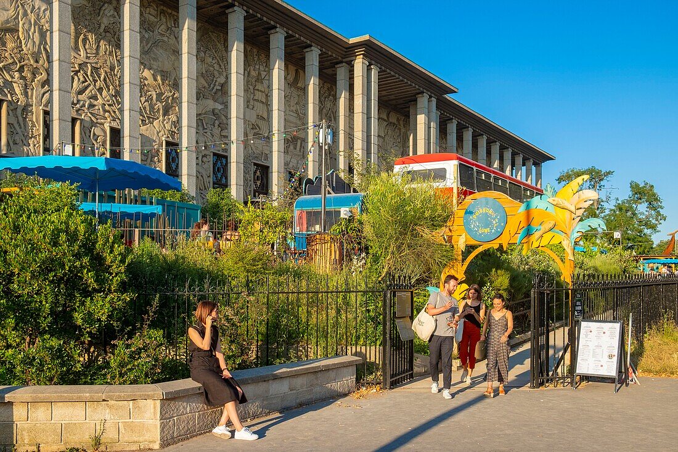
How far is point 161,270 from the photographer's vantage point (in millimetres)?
11141

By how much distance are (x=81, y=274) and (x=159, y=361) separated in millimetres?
1618

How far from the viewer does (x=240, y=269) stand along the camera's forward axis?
1234 centimetres

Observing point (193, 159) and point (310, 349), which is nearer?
point (310, 349)

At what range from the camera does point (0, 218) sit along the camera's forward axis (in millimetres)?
7414

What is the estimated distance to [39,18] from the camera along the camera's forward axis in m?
26.4

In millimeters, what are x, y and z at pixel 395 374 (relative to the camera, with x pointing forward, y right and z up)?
(10172, 906, -2385)

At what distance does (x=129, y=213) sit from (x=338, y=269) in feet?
27.5

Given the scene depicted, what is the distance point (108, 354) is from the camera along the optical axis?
26.0ft

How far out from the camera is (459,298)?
13.9 meters

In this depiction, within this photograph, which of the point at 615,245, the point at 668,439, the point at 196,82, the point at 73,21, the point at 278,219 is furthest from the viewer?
the point at 615,245

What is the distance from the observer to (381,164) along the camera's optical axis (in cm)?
4800

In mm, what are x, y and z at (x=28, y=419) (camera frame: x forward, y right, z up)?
(6414, -3143, -1954)

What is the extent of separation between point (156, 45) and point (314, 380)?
2746cm

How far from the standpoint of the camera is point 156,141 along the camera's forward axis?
3180cm

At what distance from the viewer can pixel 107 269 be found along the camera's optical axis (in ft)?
24.9

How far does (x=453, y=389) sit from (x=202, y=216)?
2249 centimetres

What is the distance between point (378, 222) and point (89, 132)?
18309 millimetres

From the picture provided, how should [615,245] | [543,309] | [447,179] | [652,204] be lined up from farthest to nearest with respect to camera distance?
[652,204] > [615,245] > [447,179] > [543,309]

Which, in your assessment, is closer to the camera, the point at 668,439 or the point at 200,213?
the point at 668,439

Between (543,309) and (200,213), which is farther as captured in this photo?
(200,213)

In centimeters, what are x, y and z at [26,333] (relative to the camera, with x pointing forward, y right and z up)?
(727, -359, -124)

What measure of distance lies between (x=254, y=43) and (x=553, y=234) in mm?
29969
